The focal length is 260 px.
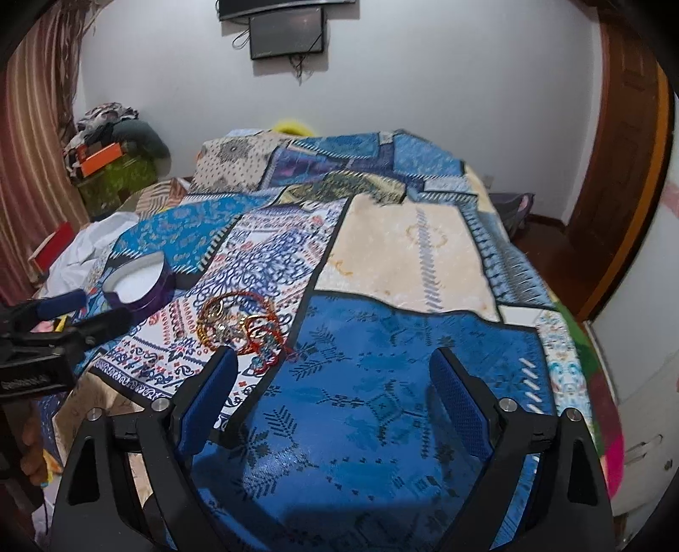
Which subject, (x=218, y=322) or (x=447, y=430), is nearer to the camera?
(x=447, y=430)

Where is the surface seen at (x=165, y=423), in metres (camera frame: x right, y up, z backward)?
(-0.053, -0.046, -0.063)

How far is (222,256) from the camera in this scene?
0.32 metres

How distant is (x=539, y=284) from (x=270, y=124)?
1.54 metres

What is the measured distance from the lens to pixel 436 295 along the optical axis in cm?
22.2

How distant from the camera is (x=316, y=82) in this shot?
1128mm

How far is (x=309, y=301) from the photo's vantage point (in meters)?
0.20

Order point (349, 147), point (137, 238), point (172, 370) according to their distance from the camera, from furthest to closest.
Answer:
point (349, 147)
point (137, 238)
point (172, 370)

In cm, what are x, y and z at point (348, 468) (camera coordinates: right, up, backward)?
(0.8, -8.2, -9.3)

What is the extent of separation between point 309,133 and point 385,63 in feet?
2.02

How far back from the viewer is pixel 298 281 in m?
0.22

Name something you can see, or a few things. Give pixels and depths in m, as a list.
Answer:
- bed [382,408]: 0.120 m
- tin [142,287]: 0.250 m

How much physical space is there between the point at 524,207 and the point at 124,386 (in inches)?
68.11

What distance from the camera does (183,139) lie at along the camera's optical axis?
1352mm

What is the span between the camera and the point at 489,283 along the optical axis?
23.6 centimetres

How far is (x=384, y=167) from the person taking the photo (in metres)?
0.64

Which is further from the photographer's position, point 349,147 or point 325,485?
point 349,147

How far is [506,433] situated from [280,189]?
1.752 feet
